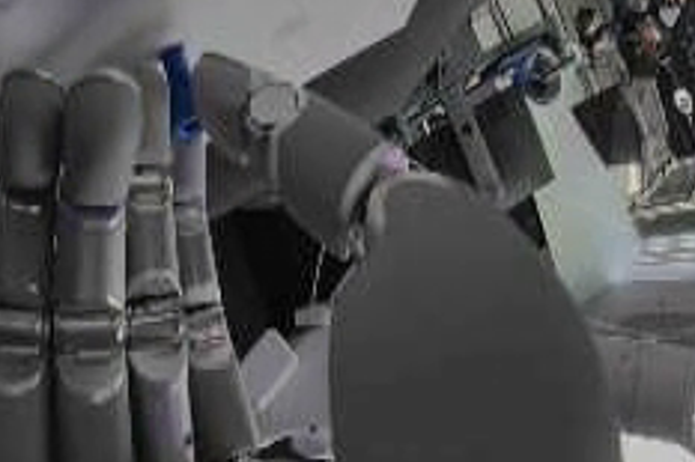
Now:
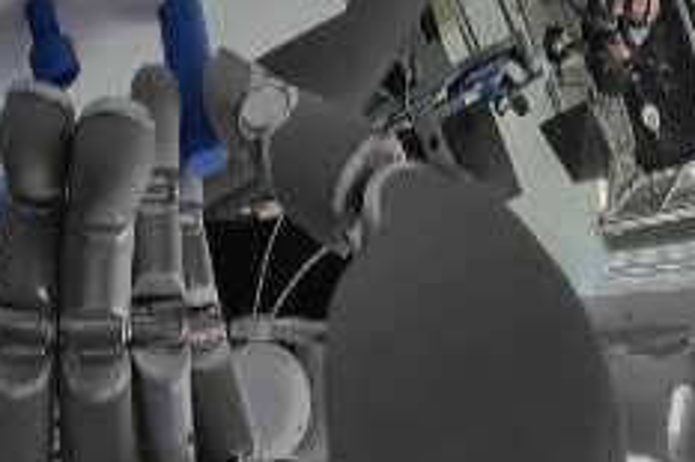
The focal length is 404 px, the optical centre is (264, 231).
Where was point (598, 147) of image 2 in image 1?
[630, 131]
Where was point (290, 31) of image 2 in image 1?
[350, 49]
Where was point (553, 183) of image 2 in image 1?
[585, 167]
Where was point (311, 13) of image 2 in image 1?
[372, 33]
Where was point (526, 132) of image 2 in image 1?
[558, 116]
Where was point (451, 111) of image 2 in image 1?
[484, 97]
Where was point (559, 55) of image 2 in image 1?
[591, 37]
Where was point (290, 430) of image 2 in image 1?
hidden
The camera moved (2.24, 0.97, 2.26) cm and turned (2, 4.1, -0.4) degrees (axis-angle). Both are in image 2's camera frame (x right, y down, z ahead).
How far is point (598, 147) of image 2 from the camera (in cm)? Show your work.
Same point in image 1: (630, 131)
Lens distortion: too large to triangulate
Depth ≈ 220.5 cm
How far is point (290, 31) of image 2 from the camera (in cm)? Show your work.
Same point in image 1: (350, 49)
Lens distortion: too large to triangulate
Depth ≈ 21.5 cm
